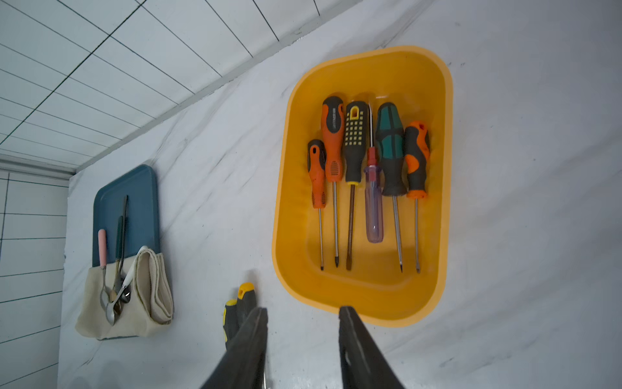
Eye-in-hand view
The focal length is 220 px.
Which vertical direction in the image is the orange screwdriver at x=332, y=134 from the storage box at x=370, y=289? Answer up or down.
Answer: Up.
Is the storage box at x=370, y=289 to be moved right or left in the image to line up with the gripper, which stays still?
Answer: Left.
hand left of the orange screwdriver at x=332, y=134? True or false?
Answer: True.
